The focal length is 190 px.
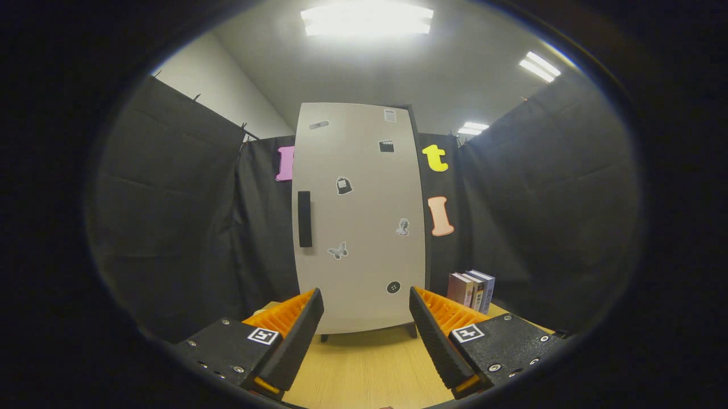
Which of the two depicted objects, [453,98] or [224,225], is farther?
[453,98]

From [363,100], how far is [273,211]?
230.0 centimetres

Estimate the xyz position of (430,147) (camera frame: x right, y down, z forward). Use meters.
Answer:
(0.519, -0.620, 1.415)

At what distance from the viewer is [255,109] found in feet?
5.462

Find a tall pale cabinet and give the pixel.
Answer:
(359, 221)

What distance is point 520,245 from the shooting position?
79.8cm

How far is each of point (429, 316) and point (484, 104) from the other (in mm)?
3357

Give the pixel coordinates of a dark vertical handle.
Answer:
[305, 218]

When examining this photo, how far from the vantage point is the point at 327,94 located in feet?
6.854

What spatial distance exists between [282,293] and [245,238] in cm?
45.7

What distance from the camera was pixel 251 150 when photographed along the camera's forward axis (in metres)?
1.163

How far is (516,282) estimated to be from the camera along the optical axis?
769 millimetres

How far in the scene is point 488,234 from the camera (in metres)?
1.062

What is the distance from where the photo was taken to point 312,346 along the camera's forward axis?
47.7 centimetres

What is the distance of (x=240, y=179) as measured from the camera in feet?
3.453

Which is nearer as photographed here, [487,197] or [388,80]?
[487,197]

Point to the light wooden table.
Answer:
[369,363]

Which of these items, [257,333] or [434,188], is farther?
[434,188]

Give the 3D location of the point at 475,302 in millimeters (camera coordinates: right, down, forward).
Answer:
(395, 386, 531)

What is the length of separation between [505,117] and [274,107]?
9.737 feet
